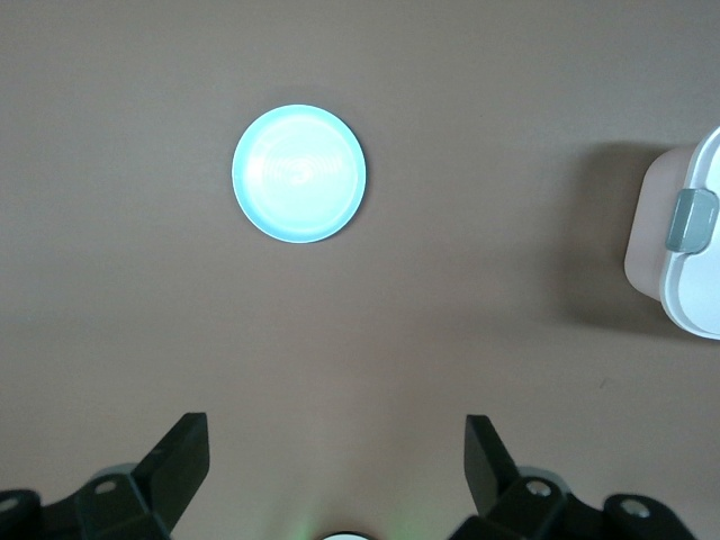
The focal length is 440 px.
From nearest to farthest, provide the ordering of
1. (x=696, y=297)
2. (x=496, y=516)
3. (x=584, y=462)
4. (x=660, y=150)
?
1. (x=496, y=516)
2. (x=696, y=297)
3. (x=660, y=150)
4. (x=584, y=462)

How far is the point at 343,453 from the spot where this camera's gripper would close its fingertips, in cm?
56.4

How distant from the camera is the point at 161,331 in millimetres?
668

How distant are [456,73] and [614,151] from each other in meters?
0.237

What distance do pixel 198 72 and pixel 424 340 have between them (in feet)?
1.623

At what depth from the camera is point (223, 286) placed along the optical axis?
64.9 cm

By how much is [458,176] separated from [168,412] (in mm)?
574

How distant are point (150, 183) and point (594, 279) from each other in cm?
65.1

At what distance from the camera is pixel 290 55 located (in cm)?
58.7

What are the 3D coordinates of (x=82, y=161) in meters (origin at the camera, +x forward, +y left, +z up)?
(0.630, 0.410, 0.165)

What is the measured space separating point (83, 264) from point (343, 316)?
0.403 metres

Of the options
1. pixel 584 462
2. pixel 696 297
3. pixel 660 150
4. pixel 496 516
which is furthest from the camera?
pixel 584 462

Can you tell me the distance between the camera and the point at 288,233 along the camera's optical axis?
61.8cm

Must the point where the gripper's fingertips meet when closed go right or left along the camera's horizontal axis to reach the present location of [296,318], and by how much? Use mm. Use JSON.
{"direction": "left", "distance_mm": 90}

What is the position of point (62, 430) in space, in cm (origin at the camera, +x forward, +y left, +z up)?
(70.9, 49.5, -25.5)

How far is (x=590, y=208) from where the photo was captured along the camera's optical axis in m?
0.596

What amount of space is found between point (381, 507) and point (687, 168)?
62.5 centimetres

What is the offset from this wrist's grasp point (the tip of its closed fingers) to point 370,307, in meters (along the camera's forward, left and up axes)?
(0.476, -0.021, 0.014)

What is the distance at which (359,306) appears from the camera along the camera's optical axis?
0.641m

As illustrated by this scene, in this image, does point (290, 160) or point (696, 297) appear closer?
point (696, 297)

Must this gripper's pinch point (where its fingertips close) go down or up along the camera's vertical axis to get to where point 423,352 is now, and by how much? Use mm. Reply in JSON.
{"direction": "down", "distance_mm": 53}

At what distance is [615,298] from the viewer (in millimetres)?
614

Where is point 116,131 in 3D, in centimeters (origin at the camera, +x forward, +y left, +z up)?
(62.0, 35.4, 20.6)

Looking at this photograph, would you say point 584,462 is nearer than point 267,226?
No

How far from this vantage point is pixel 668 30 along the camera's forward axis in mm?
553

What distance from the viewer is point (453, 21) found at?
0.567 m
